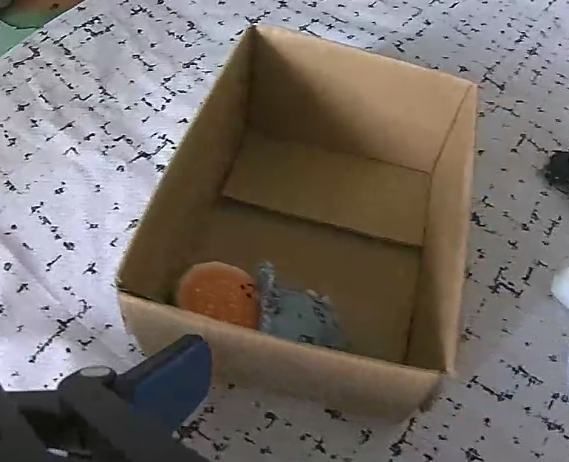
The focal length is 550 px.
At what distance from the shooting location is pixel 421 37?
19.32 inches

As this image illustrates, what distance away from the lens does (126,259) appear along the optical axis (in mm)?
239

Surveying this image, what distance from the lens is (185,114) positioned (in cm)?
41.1

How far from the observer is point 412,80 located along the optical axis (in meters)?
0.328

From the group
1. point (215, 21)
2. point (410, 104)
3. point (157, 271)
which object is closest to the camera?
point (157, 271)

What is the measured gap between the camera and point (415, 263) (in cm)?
35.1

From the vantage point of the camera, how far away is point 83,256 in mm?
342

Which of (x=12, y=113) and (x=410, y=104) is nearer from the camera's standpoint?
(x=410, y=104)

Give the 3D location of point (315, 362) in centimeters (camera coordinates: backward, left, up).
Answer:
(-22.8, -1.2, -5.6)

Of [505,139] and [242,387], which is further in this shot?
[505,139]

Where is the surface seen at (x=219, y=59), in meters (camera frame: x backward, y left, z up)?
(-0.446, 0.058, 0.142)

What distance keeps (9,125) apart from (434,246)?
12.47 inches

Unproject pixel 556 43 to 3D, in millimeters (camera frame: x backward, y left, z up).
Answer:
(-521, -290, 207)

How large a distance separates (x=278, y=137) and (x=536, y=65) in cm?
29.0

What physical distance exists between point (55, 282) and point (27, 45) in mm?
217

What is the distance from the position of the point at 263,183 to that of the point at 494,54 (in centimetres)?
28.4

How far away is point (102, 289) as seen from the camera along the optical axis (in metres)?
0.333

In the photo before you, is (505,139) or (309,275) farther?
(505,139)

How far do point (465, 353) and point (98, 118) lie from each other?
0.308 m

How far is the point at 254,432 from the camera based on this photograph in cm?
29.3

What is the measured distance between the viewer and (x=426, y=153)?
1.220ft

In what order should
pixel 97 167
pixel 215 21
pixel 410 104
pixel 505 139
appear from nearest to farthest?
1. pixel 410 104
2. pixel 97 167
3. pixel 505 139
4. pixel 215 21

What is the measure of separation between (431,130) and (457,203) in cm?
9.1
